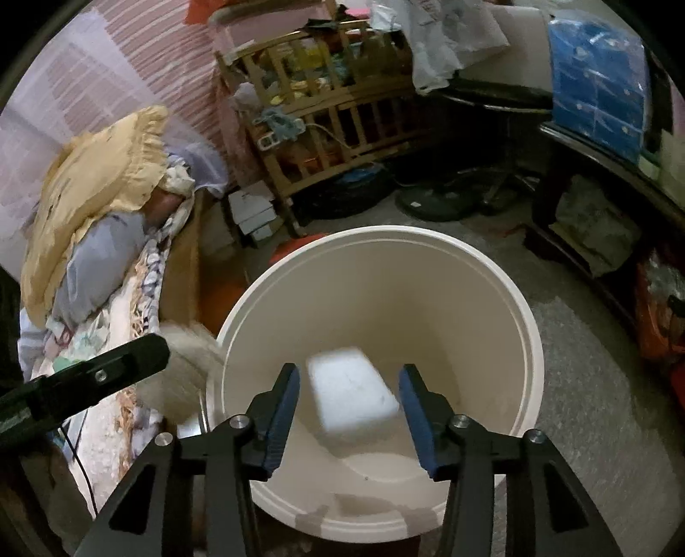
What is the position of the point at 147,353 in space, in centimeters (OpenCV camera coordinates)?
(-9.3, 2.3, 9.8)

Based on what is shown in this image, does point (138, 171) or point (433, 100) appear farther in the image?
point (433, 100)

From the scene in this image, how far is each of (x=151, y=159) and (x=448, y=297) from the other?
589 millimetres

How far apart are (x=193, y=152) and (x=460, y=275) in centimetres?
78.5

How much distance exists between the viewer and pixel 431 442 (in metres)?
0.07

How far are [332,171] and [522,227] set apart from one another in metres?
0.78

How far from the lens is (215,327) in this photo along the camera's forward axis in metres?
0.30

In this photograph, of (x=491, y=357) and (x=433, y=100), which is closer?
(x=491, y=357)

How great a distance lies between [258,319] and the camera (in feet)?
0.84

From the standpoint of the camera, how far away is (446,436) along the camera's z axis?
2.85 inches

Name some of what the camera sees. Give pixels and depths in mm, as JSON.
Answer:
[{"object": "white bin", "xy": [531, 326], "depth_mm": 154}]

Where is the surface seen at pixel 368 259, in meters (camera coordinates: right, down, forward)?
(0.025, -0.047, 0.276)

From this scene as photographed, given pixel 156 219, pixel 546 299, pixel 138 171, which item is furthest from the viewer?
pixel 546 299

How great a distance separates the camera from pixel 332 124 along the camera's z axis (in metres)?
0.83

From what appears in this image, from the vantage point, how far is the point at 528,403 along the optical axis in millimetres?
127

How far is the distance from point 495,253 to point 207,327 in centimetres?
85.0

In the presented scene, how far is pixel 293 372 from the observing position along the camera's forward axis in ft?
0.38

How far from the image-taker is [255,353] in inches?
9.90
